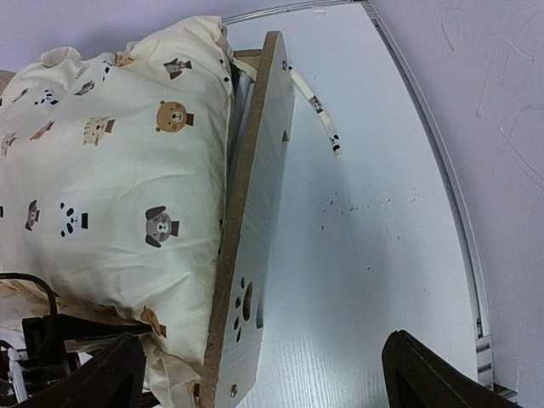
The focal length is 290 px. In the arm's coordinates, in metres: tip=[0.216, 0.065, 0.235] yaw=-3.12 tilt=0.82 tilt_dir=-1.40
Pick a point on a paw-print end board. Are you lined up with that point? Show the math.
Paw-print end board: at (256, 213)
Going straight down, the gripper lands at: (299, 319)
Gap right in the image: about -0.027 m
Gap up in the image: about 0.094 m
Image right, in the arm's axes = (cos(yaw), sin(yaw)) = (cos(-3.12), sin(-3.12)) = (-1.000, -0.022)
Image up, in the arm's axes = (-sin(yaw), cos(yaw)) = (0.022, -1.000)
Move = gap right * image right + gap up * image up = -0.027 * (-1.000, -0.022) + 0.094 * (0.022, -1.000) = (0.029, -0.093) m
Goal = tip + move = (0.216, 0.065) + (0.029, -0.093) = (0.245, -0.028) m
Length of the move = sqrt(0.029^2 + (-0.093)^2) = 0.097 m
Lined up (within 0.02 m)? 0.097 >= 0.02, so no
